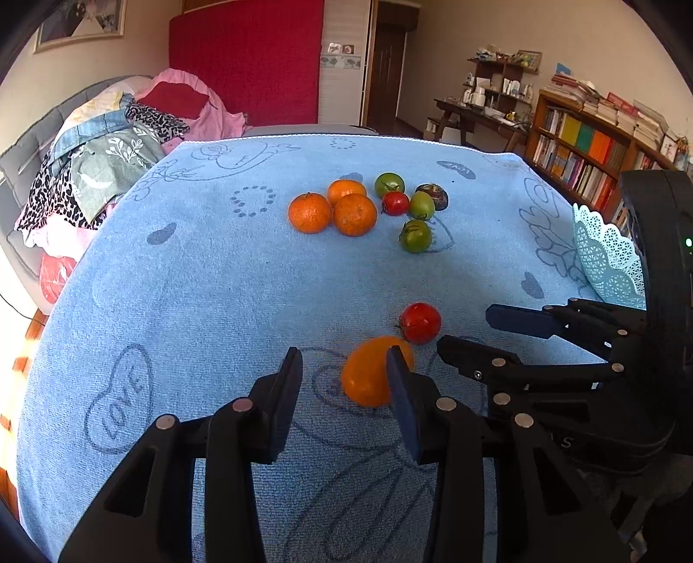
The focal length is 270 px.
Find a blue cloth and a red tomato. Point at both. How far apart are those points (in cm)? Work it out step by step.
Blue cloth: pixel (189, 298), depth ≈ 17.5 cm
Red tomato: pixel (419, 321), depth ≈ 16.4 cm
Offset in the image plane ≈ 16.4 cm
Depth offset = 17.5 − 16.4 = 1.1 cm
Total distance = √(offset in the image plane² + depth offset²) = √(16.4² + 1.1²) = 16.4 cm
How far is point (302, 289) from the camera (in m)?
0.194
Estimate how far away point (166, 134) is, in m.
0.807
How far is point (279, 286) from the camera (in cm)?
19.3
